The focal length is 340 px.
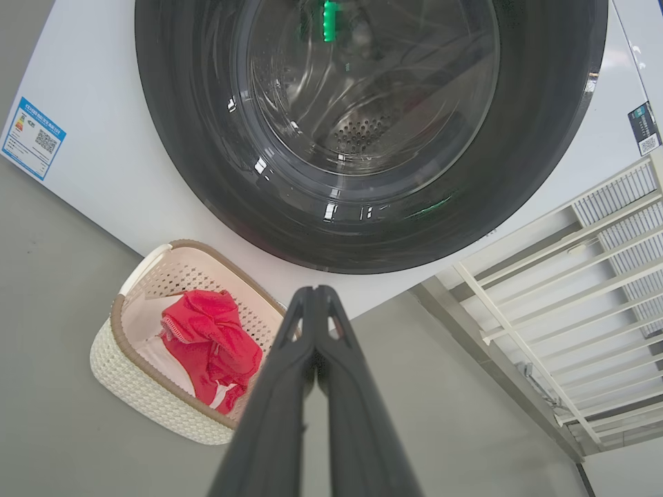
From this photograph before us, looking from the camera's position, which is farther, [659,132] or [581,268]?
[581,268]

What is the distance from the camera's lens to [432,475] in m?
0.881

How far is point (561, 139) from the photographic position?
1.189 feet

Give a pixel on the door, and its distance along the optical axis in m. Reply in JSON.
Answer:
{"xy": [184, 139], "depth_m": 0.390}

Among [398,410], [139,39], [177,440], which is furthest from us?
[398,410]

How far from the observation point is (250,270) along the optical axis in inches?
21.83

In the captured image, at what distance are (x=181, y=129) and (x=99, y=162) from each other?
17.2 cm

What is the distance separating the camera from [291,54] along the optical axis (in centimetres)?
40.0

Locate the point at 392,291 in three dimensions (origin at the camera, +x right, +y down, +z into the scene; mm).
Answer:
(100, 71, 561)

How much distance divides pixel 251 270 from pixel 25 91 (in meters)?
0.391

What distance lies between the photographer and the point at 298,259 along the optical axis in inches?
18.71

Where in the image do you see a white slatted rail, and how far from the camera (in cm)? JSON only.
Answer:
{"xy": [598, 276], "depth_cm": 146.5}

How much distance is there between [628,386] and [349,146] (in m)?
2.201

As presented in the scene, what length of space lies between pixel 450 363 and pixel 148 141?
136.0cm

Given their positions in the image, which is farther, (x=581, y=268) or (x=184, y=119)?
(x=581, y=268)

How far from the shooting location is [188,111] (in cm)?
37.3

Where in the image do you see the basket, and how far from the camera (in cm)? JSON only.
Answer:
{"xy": [114, 324], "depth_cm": 35.3}

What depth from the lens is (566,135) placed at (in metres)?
0.359

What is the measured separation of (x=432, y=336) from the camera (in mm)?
1416

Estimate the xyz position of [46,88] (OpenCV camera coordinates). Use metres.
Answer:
(-0.364, -0.206, 0.399)
